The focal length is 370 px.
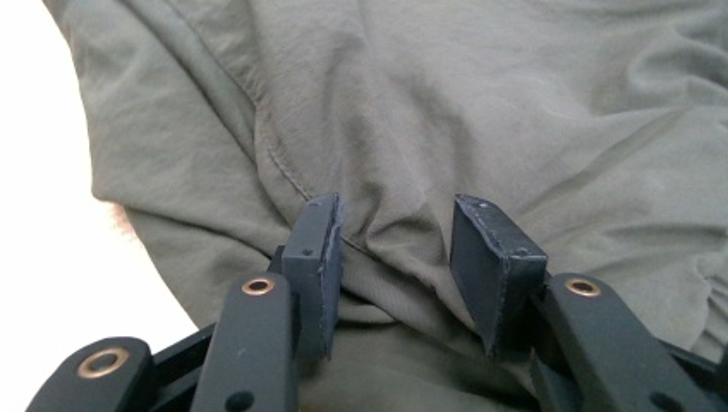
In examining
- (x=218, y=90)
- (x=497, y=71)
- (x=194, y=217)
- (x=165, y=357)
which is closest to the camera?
(x=165, y=357)

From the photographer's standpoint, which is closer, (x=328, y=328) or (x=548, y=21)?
(x=328, y=328)

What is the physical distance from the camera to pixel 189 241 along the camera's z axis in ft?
0.319

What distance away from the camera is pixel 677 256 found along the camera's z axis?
12.5cm

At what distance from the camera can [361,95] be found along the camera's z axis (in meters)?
0.127

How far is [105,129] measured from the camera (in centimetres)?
10.4

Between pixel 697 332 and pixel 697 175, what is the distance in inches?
2.86

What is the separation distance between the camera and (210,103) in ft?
0.423

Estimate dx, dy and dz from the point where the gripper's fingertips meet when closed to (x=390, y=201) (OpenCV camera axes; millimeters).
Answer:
(-2, -9, -4)

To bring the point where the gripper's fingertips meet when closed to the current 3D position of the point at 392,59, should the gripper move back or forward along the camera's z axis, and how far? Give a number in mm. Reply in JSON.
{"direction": "forward", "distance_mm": 37}

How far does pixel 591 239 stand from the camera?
0.118 m

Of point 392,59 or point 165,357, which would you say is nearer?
point 165,357

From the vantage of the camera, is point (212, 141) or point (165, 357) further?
point (212, 141)

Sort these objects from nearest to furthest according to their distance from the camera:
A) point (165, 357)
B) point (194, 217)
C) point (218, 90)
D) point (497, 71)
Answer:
point (165, 357) < point (194, 217) < point (218, 90) < point (497, 71)

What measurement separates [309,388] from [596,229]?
0.102m

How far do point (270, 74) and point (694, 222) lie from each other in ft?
0.506

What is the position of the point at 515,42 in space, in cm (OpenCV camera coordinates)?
(6.9, -7.5, 16.8)

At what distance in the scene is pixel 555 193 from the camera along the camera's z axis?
13.0 cm

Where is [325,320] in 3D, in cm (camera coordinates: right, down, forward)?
(-0.8, 2.4, 7.8)

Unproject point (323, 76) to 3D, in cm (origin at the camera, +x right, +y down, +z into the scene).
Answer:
(-1.4, -4.4, 12.6)

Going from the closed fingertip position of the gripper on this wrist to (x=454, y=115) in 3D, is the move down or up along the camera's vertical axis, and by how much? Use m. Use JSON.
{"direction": "up", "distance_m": 0.040}

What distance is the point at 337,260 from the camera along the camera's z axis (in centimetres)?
9.2

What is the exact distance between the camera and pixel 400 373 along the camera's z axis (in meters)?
0.094

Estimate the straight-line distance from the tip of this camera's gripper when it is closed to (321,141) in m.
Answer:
0.037

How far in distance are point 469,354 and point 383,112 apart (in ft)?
0.267

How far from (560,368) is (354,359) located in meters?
0.049

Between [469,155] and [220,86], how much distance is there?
89 mm
